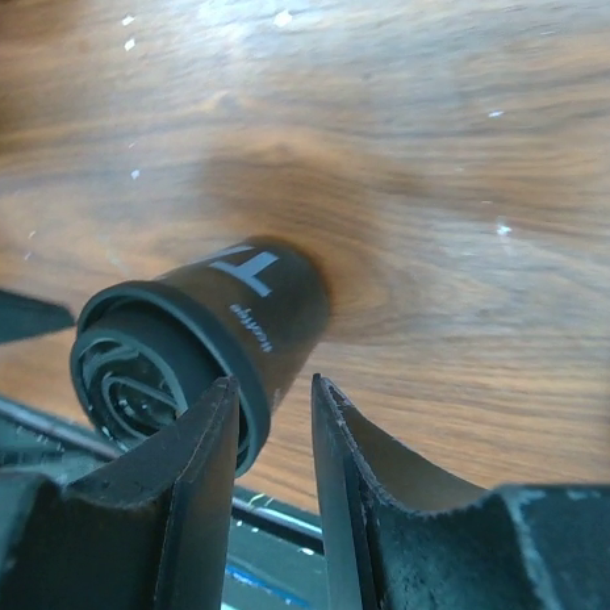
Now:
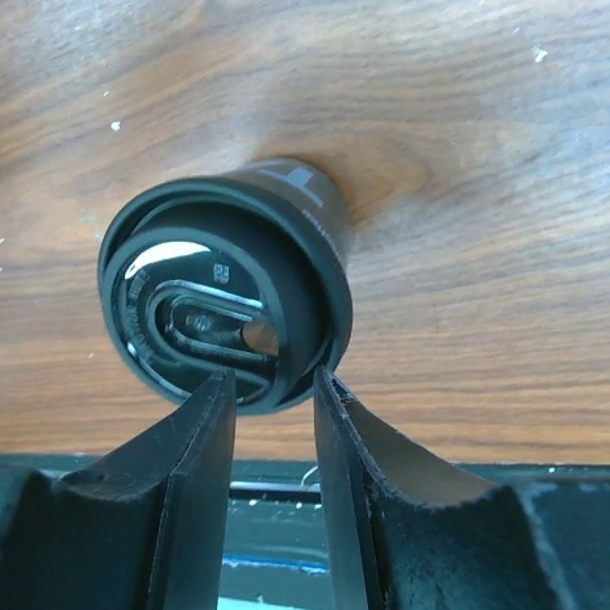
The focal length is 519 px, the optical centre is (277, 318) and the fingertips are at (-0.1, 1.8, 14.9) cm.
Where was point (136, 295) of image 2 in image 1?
[93, 372]
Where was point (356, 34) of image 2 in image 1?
[346, 163]
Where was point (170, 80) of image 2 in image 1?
[185, 151]
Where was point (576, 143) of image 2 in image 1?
[523, 314]
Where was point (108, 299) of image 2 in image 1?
[76, 361]
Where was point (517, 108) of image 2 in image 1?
[476, 268]
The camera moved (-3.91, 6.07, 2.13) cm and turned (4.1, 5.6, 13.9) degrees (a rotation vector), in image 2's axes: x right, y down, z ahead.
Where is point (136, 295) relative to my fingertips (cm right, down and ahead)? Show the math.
In image 1: (93, 372)
Lens distortion: small
With the camera's turn undone = (93, 372) rotated by (-4.1, -5.6, -13.9) degrees = (56, 464)
Shift in y = 464 - 295 = 169 px
Pixels from centre = 464 - 318 = 146 px
Depth = (focal length * move down - pixels from centre * move ahead) / shift = (519 * 6.07 - 146 * 2.13) / 169 = (3150.33 - 310.98) / 169 = 2839.35 / 169 = 16.8 cm
Right of the camera = (x - centre x) * depth / focal length = (136 - 277) * 16.8 / 519 = -4.6 cm
Down from the camera = (y - centre y) * depth / focal length = (295 - 318) * 16.8 / 519 = -0.7 cm
Offset = (right, down, depth) - fingertips = (-4.6, -0.7, 16.8) - (-0.1, 1.8, 14.9) = (-4.5, -2.5, 1.9) cm
Is that point where the fingertips would close? no
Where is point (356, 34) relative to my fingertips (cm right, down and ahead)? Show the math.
In image 1: (346, 163)
Lens distortion: small
With the camera's turn undone = (346, 163) rotated by (-4.1, -5.6, -13.9) degrees = (261, 197)
Shift in y = 197 - 34 = 163 px
Pixels from centre = 197 - 318 = -121 px
Depth = (focal length * move down - pixels from centre * move ahead) / shift = (519 * 6.07 - (-121) * 2.13) / 163 = (3150.33 - (-257.73)) / 163 = 3408.06 / 163 = 20.9 cm
Right of the camera ≈ 3.2 cm
Down from the camera ≈ -11.6 cm
Offset = (right, down, depth) - fingertips = (3.2, -11.6, 20.9) - (-0.1, 1.8, 14.9) = (3.3, -13.4, 6.0) cm
Is that point where the fingertips would close? no
